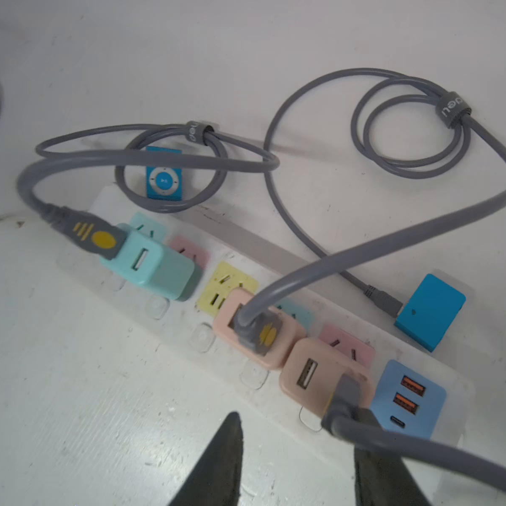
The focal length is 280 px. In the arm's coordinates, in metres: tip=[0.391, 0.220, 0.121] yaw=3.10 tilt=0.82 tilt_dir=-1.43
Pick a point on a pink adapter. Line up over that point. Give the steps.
Pink adapter: at (312, 376)
Spot straight below the gripper: (303, 414)
Offset right in the picture ≈ 0.004 m
Offset up in the picture ≈ 0.014 m
Picture right, in the arm's axes = (cos(yaw), sin(yaw)) = (cos(3.10), sin(3.10)) = (-0.999, 0.042)
Picture up, in the arm's axes = (-sin(yaw), cos(yaw)) = (-0.042, -0.999)
Move = offset right * picture right + offset up * picture up = 0.004 * (-0.999, 0.042) + 0.014 * (-0.042, -0.999) = (-0.005, -0.014) m
New position = tip + move = (0.391, 0.220) + (-0.005, -0.014) = (0.386, 0.206) m
Length of the move = sqrt((-0.005)^2 + (-0.014)^2) = 0.015 m
Lined up before moving (within 0.02 m)? 0.015 < 0.02, so yes
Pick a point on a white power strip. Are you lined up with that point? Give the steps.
White power strip: at (158, 307)
Spot straight below the gripper: (303, 414)
Offset right in the picture ≈ -0.102 m
Offset up in the picture ≈ 0.053 m
Picture right, in the arm's axes = (cos(yaw), sin(yaw)) = (cos(3.10), sin(3.10)) = (-0.999, 0.042)
Picture up, in the arm's axes = (-sin(yaw), cos(yaw)) = (-0.042, -0.999)
Move = offset right * picture right + offset up * picture up = -0.102 * (-0.999, 0.042) + 0.053 * (-0.042, -0.999) = (0.100, -0.057) m
New position = tip + move = (0.391, 0.220) + (0.100, -0.057) = (0.491, 0.163) m
Length of the move = sqrt(0.100^2 + (-0.057)^2) = 0.115 m
Lined up (within 0.02 m)? 0.115 >= 0.02, so no
